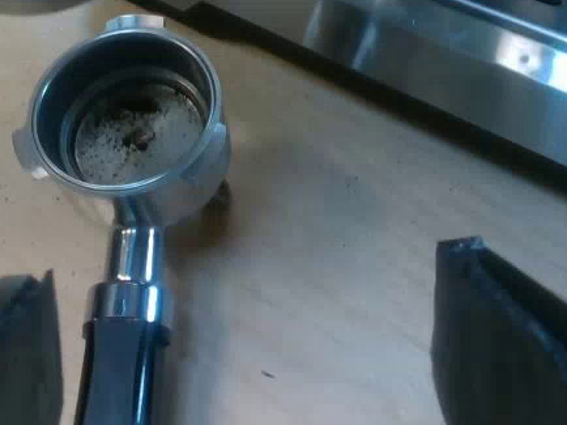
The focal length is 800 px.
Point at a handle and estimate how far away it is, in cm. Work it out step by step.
Location: (124, 347)
Edge pixels: (82, 374), (158, 383)
Span in the image = sqrt((158 - 82)**2 + (383 - 374)**2) = 77 px
Real span ~ 2.1 cm
Depth = focal length * real span / span in the image = 800 * 2.1 / 77 = 21.8 cm
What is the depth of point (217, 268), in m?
0.28
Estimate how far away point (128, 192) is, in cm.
22.4
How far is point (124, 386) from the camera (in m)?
0.22
